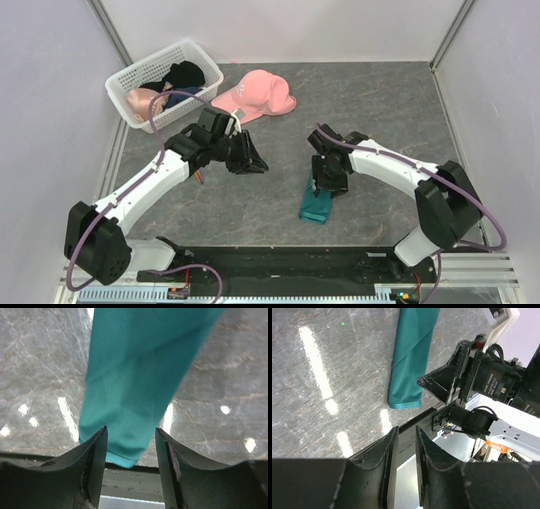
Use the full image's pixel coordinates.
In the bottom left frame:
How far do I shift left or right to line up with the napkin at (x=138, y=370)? 0.7cm right.
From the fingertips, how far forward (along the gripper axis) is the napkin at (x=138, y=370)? 3.9cm.
